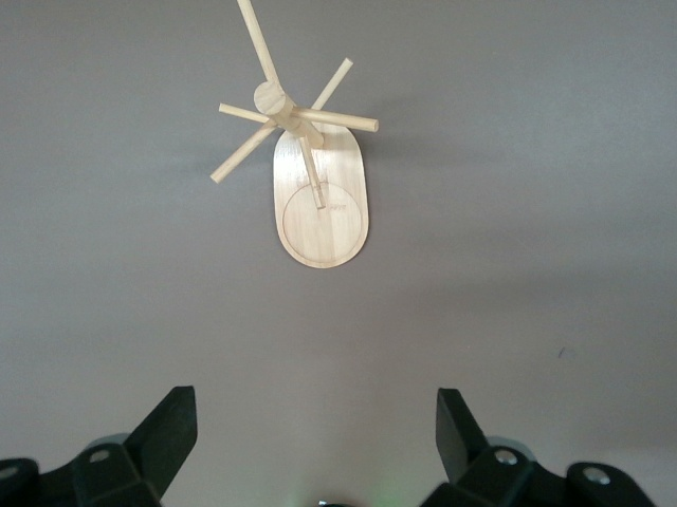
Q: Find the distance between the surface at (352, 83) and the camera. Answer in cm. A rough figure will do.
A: approximately 59 cm
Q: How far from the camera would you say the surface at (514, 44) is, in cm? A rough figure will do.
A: approximately 57 cm
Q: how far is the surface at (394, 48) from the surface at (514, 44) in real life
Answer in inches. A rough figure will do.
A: approximately 7 in
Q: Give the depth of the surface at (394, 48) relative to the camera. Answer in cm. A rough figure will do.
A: approximately 58 cm
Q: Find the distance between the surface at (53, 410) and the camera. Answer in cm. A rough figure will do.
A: approximately 69 cm
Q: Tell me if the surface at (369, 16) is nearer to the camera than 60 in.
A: yes
